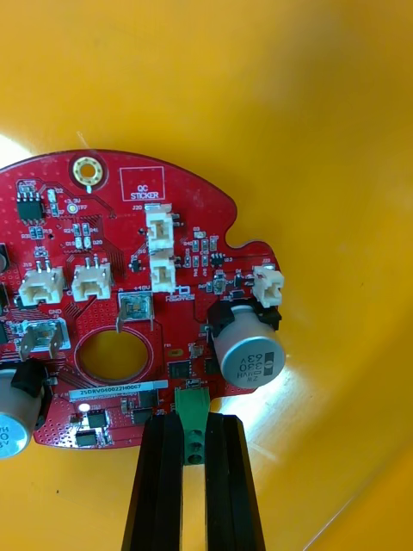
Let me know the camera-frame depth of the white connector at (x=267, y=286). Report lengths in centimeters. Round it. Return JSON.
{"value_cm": 9}

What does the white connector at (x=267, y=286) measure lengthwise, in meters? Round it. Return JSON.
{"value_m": 0.01}

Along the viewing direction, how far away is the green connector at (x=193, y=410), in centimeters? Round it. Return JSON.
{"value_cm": 10}

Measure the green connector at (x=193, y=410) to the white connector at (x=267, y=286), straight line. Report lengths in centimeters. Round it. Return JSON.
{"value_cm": 4}

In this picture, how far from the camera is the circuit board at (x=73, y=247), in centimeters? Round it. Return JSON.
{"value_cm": 8}

